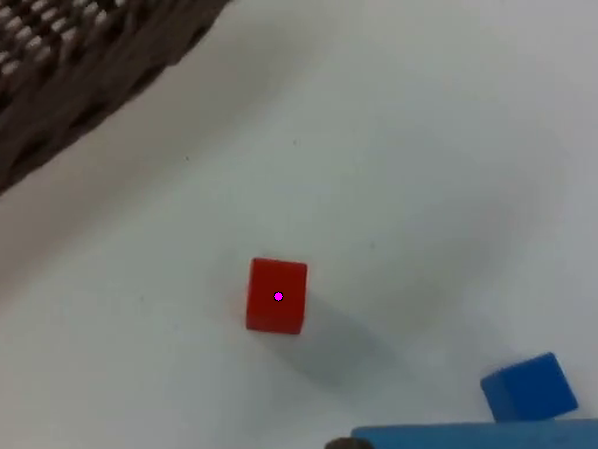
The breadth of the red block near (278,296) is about 0.028m.
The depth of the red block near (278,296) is 0.345m.
